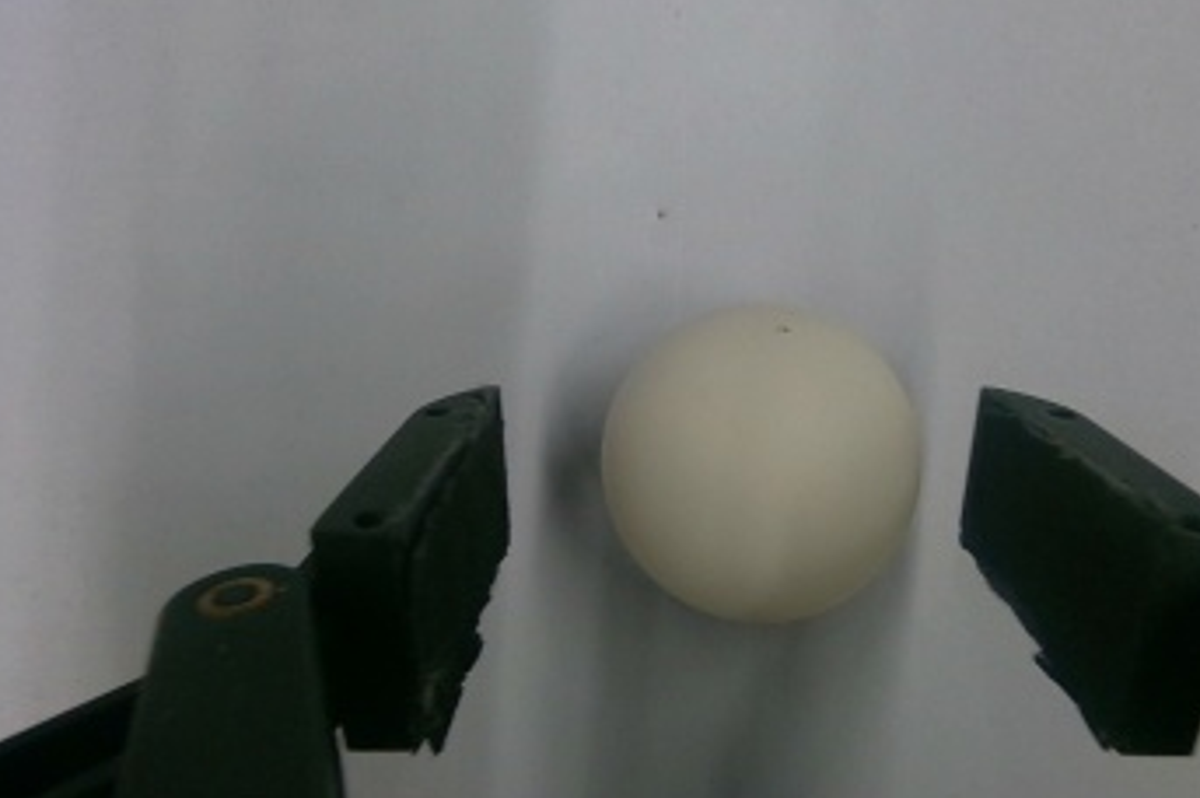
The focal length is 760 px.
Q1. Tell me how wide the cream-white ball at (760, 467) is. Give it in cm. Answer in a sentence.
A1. The span of the cream-white ball at (760, 467) from edge to edge is 3.9 cm.

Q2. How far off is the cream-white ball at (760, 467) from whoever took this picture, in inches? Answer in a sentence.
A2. Looking through the camera, the cream-white ball at (760, 467) is about 3.3 in away.

